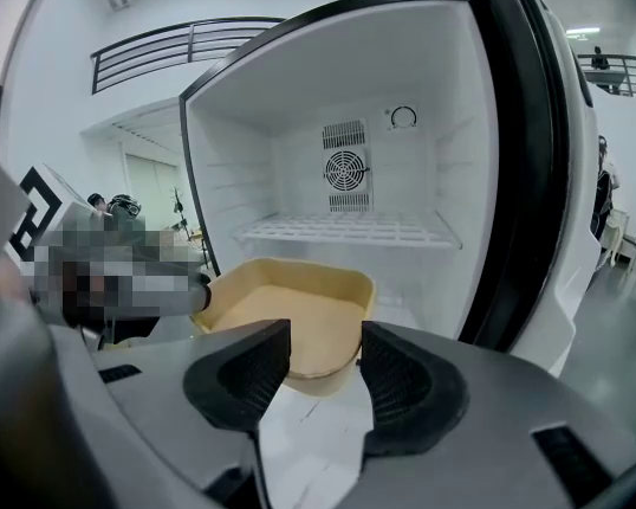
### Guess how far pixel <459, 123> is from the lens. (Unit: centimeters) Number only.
12.8

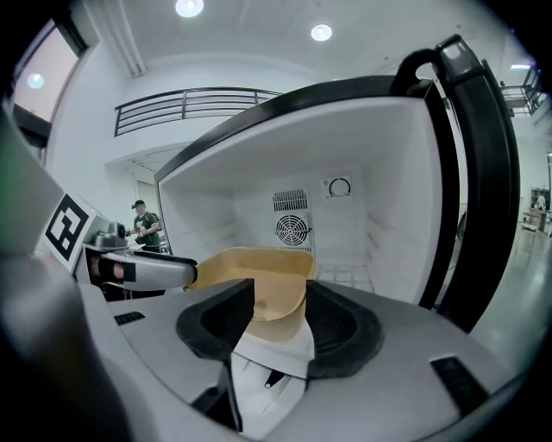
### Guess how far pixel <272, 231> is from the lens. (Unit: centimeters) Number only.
35.7

